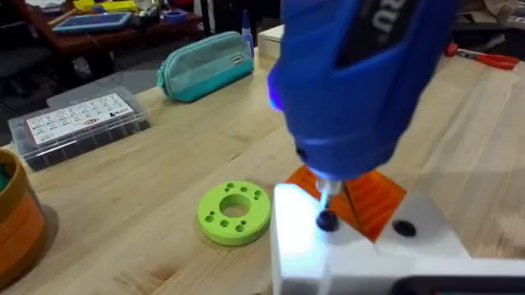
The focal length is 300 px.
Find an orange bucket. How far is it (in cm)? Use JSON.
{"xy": [16, 225], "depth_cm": 29.1}
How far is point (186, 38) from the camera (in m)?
3.02
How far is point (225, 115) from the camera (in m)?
0.57
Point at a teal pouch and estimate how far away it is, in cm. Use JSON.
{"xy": [205, 63], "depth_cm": 62.6}
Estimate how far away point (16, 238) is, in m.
0.29
